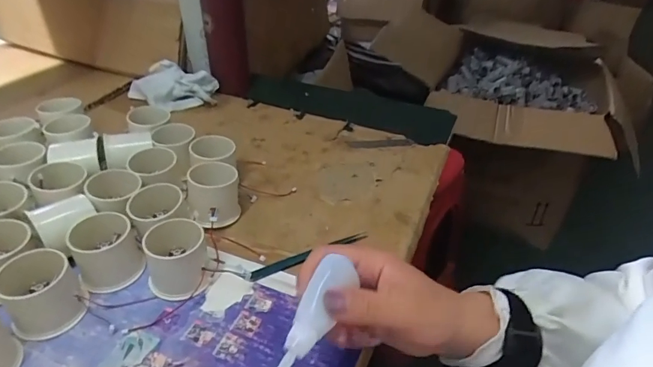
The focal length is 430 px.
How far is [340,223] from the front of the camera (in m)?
0.463

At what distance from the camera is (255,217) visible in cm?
47.2

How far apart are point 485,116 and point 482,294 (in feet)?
4.151

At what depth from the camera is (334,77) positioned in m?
1.198

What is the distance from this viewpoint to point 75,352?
1.111ft

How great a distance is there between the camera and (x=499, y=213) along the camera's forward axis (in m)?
1.396

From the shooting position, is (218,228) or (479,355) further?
(218,228)

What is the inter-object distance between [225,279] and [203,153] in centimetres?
17.1

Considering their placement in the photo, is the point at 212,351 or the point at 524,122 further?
the point at 524,122

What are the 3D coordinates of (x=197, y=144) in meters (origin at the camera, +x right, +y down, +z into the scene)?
(-0.150, -0.045, 0.500)

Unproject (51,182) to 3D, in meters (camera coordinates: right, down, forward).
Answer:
(-0.279, -0.001, 0.438)

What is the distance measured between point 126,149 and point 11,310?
20.0 cm

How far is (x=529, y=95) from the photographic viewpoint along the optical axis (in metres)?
1.597

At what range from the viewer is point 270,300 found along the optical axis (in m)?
0.385

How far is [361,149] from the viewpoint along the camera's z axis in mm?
597

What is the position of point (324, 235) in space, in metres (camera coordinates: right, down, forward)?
(-0.002, 0.054, 0.451)

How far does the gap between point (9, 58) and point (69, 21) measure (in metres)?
0.144

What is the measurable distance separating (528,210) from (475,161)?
0.352 meters

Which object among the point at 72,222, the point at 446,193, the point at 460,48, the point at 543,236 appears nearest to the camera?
the point at 72,222

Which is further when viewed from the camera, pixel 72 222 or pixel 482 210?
pixel 482 210

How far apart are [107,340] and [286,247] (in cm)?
17.5

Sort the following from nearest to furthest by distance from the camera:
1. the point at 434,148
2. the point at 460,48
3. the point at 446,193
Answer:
the point at 434,148
the point at 446,193
the point at 460,48

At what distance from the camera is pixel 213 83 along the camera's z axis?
69.0 cm
